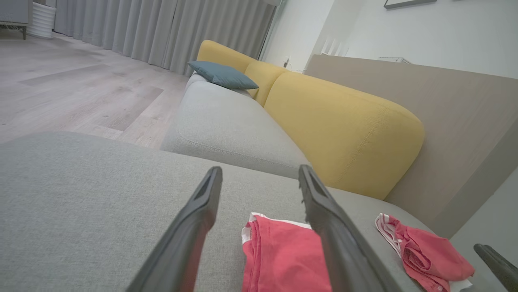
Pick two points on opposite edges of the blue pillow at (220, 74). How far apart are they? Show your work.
True size: about 65.3 cm
Edges: (188, 63), (258, 87)
Size in pixels = sqrt((258 - 188)^2 + (87 - 63)^2) = 74 px
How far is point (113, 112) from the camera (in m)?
1.258
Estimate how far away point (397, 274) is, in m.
0.325
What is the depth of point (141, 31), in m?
2.976
